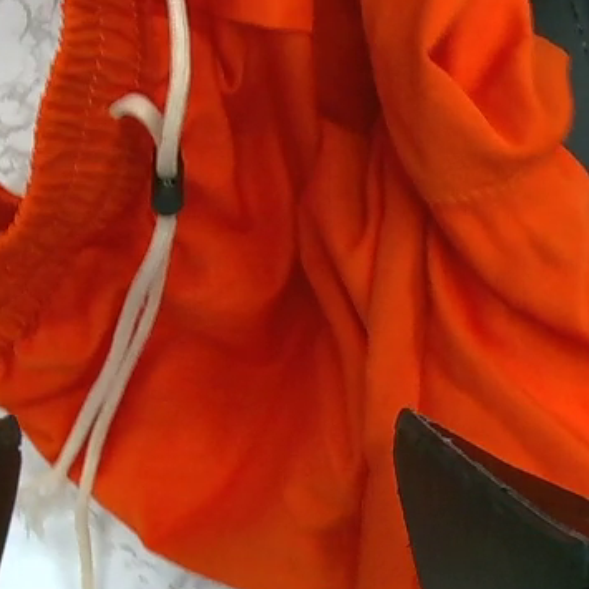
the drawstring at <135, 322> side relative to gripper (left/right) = left
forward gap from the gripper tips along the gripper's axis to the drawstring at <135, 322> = 6.3 cm
